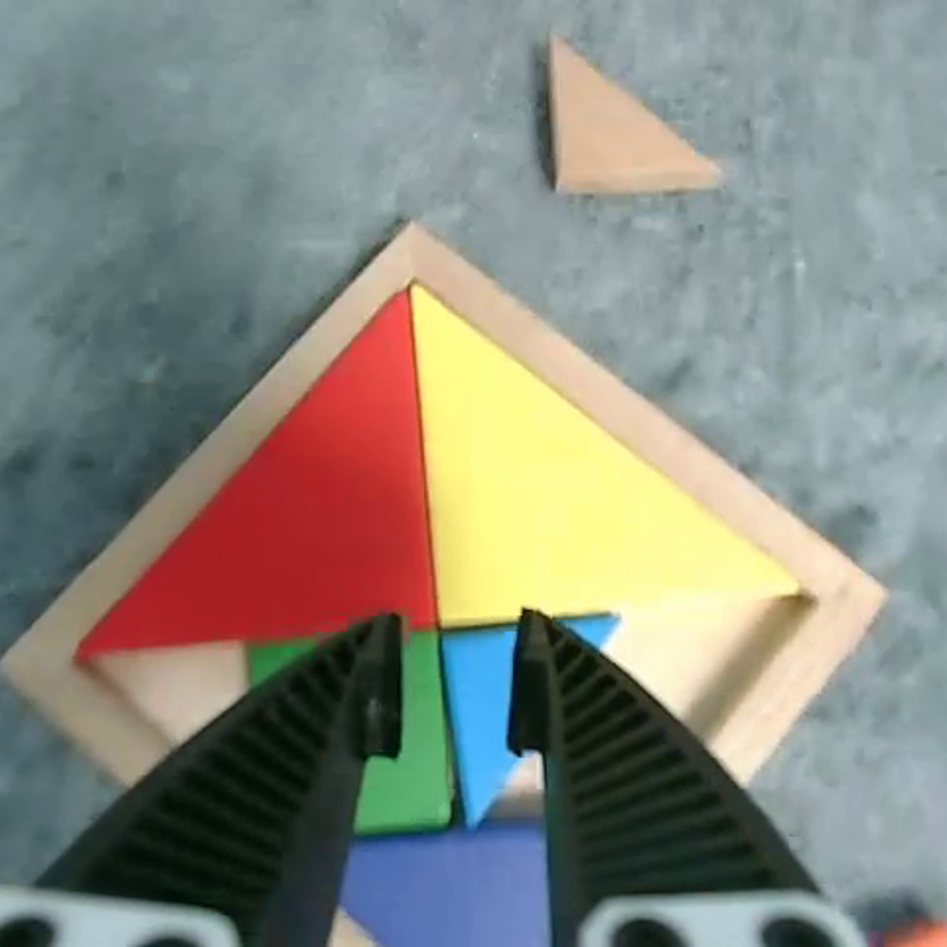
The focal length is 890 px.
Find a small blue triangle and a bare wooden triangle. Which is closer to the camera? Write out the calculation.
Small blue triangle: pixel (478, 742), depth ~ 16.3 cm
Bare wooden triangle: pixel (608, 145), depth ~ 18.7 cm
Depths: 16.3 < 18.7
Closer: small blue triangle
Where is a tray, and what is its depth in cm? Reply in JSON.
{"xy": [835, 590], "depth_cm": 17.0}
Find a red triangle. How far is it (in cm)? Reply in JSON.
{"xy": [304, 523], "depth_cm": 17.0}
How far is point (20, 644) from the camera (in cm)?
16.7
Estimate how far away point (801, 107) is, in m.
0.20
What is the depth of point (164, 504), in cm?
17.1
